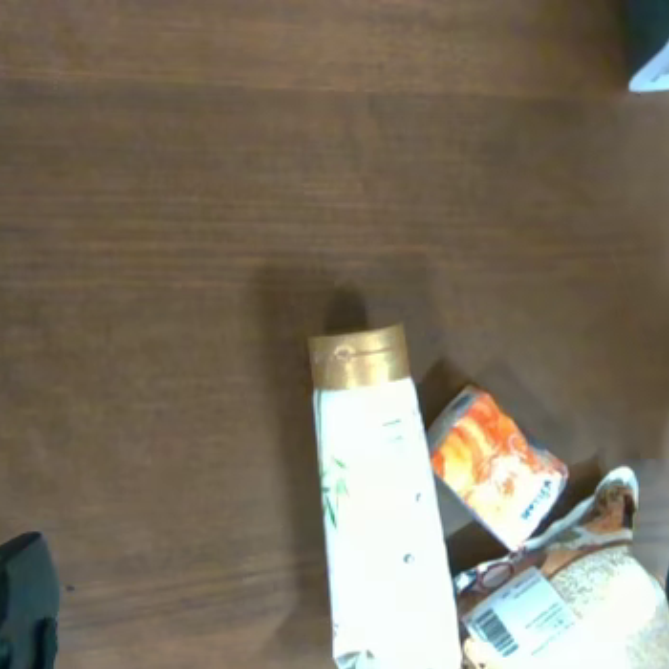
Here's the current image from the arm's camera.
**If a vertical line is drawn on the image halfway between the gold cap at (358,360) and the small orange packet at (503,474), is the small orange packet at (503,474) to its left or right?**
Right

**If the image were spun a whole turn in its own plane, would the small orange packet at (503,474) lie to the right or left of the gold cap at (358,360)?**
Right

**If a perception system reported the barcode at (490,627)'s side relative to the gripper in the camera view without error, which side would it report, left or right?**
Right

